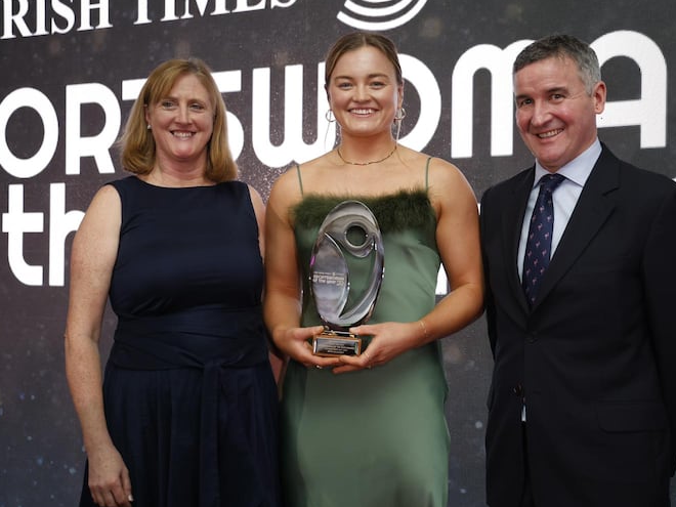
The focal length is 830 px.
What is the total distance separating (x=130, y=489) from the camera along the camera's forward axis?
2.04 meters

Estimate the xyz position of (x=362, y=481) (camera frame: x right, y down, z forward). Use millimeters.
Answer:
(58, 549, 2003)

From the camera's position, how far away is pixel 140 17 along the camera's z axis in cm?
391

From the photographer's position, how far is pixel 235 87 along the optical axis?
3.74 meters

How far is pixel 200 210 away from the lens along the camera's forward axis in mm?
2153

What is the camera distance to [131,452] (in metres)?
2.06

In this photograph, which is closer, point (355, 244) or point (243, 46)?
point (355, 244)

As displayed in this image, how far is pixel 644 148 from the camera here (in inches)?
121

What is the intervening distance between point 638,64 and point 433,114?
2.66 feet

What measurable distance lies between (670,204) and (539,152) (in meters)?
0.31

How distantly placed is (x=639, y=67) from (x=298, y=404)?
6.18ft

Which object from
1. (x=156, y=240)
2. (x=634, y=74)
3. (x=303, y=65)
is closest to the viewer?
(x=156, y=240)

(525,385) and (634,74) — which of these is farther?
(634,74)

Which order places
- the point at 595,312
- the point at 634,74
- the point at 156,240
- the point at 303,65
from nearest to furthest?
the point at 595,312, the point at 156,240, the point at 634,74, the point at 303,65

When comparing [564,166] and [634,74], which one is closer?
[564,166]

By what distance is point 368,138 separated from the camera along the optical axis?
2.07 metres

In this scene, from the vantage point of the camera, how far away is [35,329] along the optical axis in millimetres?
4121

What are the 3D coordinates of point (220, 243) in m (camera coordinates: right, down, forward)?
(-0.30, -0.03, 2.12)

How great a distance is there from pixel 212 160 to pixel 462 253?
73cm

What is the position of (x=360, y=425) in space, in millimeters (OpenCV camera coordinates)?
(53, 415, 2009)

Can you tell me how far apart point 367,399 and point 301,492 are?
0.96ft

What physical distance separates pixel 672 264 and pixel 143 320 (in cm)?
124

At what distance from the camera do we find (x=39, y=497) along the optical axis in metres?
4.16
